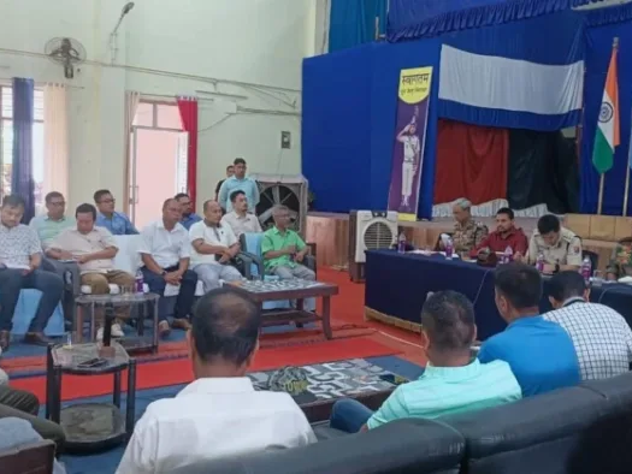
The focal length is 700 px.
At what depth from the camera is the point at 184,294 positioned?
5.71 metres

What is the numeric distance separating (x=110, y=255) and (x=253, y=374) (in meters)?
2.75

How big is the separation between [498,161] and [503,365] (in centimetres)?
857

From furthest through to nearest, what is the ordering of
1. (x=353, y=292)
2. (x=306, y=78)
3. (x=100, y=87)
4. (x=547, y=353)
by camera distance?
(x=306, y=78)
(x=100, y=87)
(x=353, y=292)
(x=547, y=353)

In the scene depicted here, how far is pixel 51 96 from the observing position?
8.98 meters

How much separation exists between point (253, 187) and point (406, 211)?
77.0 inches

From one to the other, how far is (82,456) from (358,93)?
7.93m

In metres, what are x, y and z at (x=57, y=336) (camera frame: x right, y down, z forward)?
(-1.95, 0.75, 5.35)

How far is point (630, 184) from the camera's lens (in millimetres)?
8993

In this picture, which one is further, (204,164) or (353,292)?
(204,164)

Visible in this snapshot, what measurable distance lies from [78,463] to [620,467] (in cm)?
210

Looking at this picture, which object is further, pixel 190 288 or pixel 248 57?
pixel 248 57

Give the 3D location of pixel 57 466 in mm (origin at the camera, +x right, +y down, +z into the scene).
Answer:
(-568, 504, 1560)

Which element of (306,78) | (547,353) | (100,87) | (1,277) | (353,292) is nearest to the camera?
(547,353)

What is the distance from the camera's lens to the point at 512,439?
164cm

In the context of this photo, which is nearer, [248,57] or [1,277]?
[1,277]

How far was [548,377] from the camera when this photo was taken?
2.21m

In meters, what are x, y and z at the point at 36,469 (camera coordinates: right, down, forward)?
(-0.54, 0.45, 1.38)

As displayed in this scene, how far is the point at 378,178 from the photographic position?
9.41 m

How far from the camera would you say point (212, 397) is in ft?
4.90

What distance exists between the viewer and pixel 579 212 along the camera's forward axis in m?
9.83

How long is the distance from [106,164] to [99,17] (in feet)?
6.27

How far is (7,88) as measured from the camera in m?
8.76
